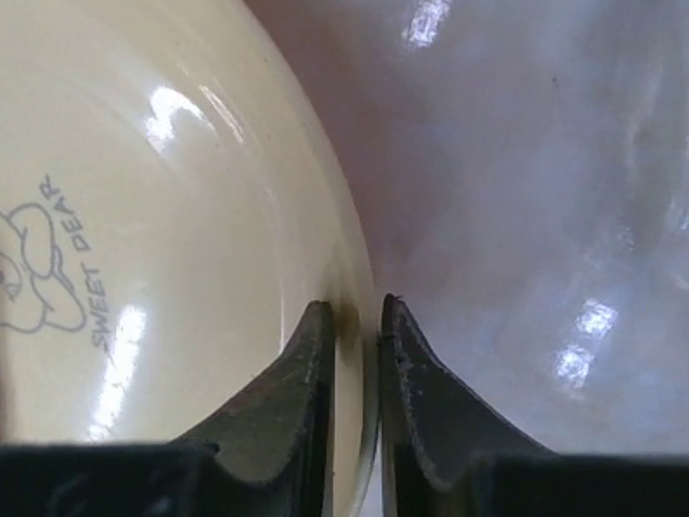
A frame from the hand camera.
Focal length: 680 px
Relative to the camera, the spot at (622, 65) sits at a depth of 0.135 meters.
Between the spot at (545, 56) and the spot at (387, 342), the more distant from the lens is the spot at (545, 56).
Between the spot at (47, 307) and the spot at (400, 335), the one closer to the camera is the spot at (400, 335).
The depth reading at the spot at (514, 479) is 0.034 meters.
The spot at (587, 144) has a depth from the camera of 0.142 meters.
